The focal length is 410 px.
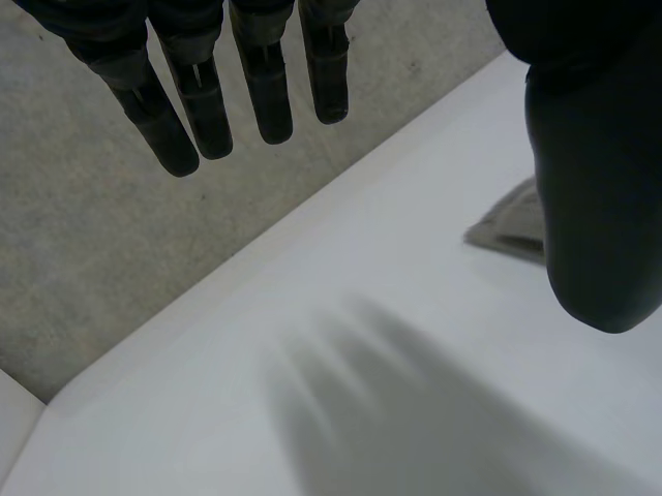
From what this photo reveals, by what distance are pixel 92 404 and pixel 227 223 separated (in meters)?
0.300

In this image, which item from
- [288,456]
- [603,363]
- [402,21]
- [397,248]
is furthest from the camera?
[402,21]

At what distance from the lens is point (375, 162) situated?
24.11 inches

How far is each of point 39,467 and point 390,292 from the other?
38.9cm

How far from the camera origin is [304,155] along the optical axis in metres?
0.658

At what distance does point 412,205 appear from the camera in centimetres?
39.3

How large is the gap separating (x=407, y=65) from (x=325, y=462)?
0.667 meters

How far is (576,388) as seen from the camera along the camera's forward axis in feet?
0.512

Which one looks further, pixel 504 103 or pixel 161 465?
pixel 504 103

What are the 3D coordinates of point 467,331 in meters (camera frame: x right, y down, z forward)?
(0.071, 0.042, 0.214)

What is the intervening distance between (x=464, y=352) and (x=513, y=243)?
0.290 feet

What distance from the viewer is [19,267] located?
1.777ft

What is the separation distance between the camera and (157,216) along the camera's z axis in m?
0.593

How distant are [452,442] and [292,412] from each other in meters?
0.106

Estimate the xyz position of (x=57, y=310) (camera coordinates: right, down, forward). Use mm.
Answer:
(-387, 83, 567)

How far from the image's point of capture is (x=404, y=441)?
0.181m

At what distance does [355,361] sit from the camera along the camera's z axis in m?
0.248

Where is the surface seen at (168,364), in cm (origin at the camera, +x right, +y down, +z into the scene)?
(-16.9, 11.7, 41.8)

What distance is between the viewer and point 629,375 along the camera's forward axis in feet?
0.488

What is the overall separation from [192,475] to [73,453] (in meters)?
0.208

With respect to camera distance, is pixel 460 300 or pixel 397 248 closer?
pixel 460 300

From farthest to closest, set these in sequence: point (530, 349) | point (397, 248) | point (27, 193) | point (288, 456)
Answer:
point (27, 193) > point (397, 248) > point (288, 456) > point (530, 349)
